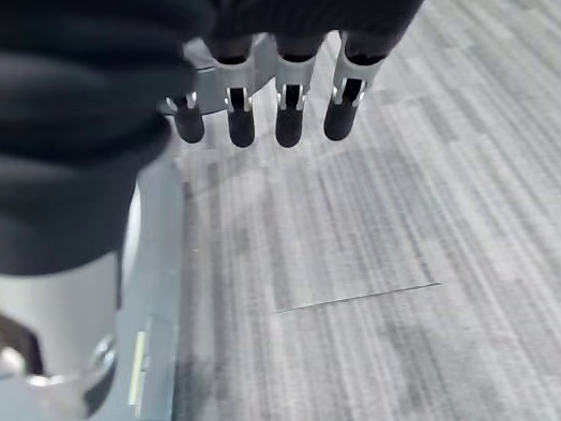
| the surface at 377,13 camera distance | 3 in |
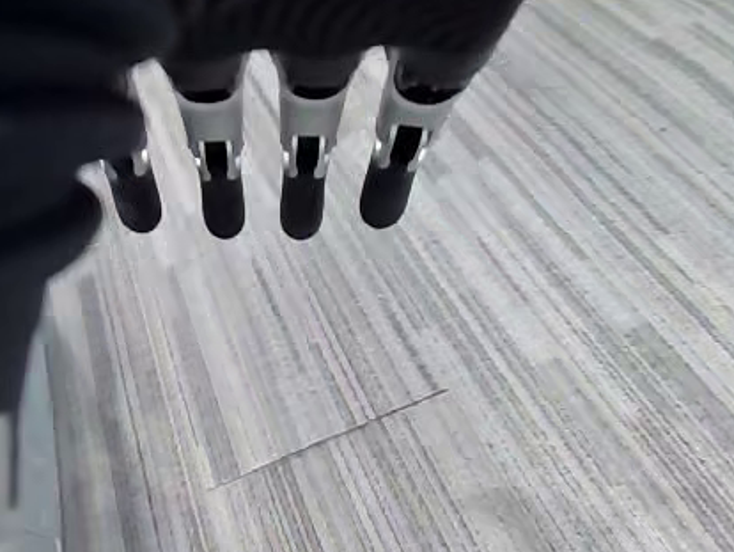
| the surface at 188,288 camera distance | 29 in |
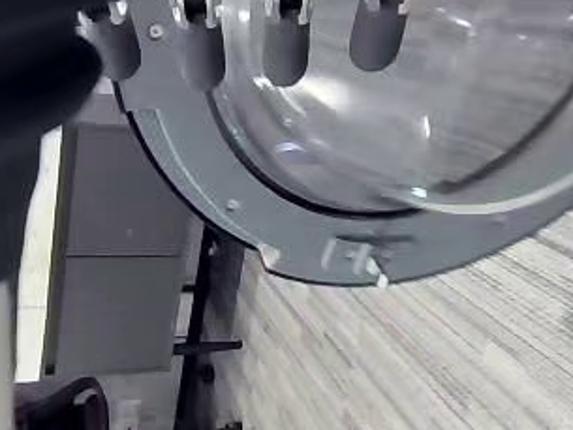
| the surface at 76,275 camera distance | 68 in |
